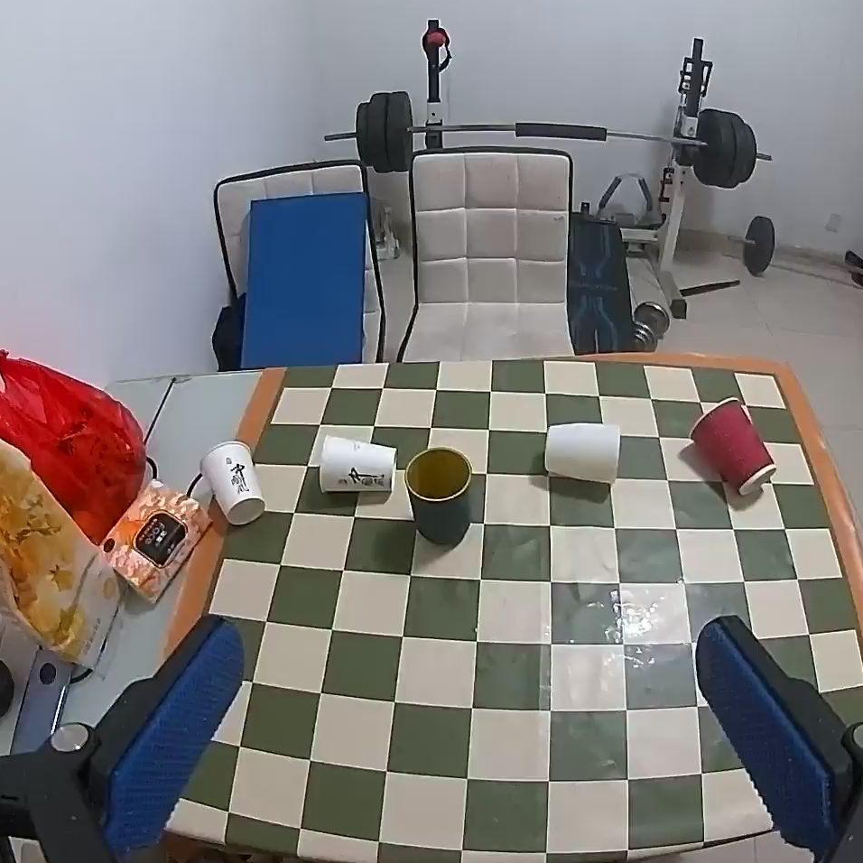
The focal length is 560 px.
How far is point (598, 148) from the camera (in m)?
2.012
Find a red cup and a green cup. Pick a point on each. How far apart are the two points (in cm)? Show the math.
Red cup: pixel (732, 446), depth ≈ 63.8 cm
Green cup: pixel (441, 494), depth ≈ 61.1 cm
Difference in the image plane ≈ 36.4 cm
Depth difference = 63.8 - 61.1 = 2.7 cm
Distance = √(difference in the image plane² + depth difference²) = √(36.4² + 2.7²) = 36.5 cm
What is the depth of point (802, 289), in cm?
225.2
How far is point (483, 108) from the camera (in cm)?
190.4
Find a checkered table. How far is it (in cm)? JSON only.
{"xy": [834, 532], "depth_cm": 61.7}
